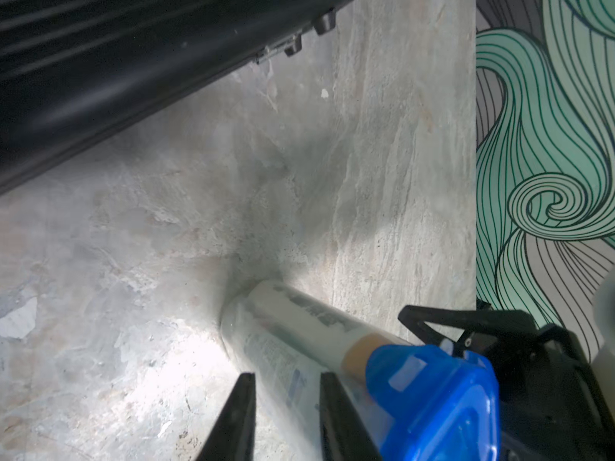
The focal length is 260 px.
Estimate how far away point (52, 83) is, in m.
0.083
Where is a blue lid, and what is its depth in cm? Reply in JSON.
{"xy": [436, 391], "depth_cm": 9.5}
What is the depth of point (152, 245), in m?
0.162
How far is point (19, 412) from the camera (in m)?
0.137
